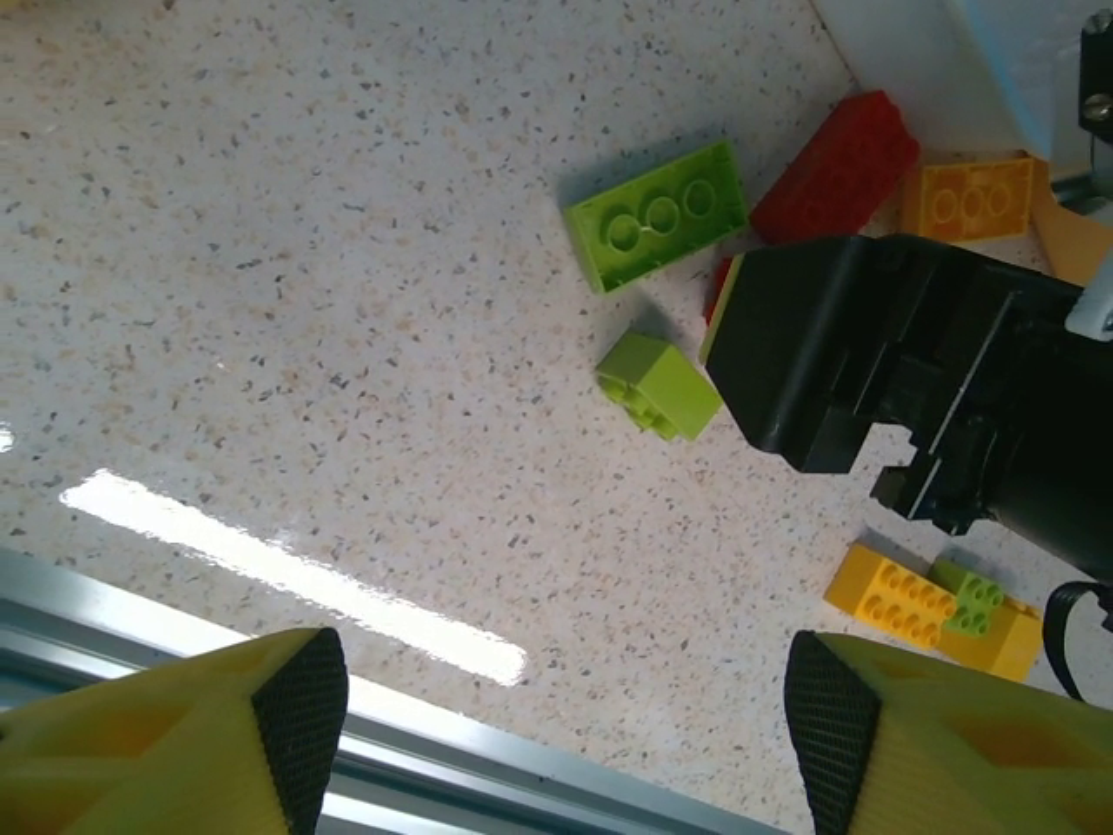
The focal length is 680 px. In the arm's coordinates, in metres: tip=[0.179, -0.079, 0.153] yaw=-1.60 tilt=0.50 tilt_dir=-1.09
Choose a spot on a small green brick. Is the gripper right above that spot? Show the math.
Small green brick: at (661, 385)
Spot straight below the gripper: (377, 426)
Offset right in the image ≈ 0.088 m
Offset up in the image ≈ 0.013 m
Image right, in the arm's axes = (cos(yaw), sin(yaw)) = (cos(-1.60), sin(-1.60)) = (-0.029, -1.000)
Image up, in the arm's axes = (-sin(yaw), cos(yaw)) = (1.000, -0.029)
Move = offset right · image right + offset up · image up = 0.088 · (-0.029, -1.000) + 0.013 · (1.000, -0.029) = (0.010, -0.088) m
Target = tip + move = (0.179, -0.079) + (0.010, -0.088) = (0.189, -0.167) m
Length of the move = √(0.010² + (-0.088)²) = 0.089 m
Lined up (within 0.02 m)? 0.089 ≥ 0.02, so no
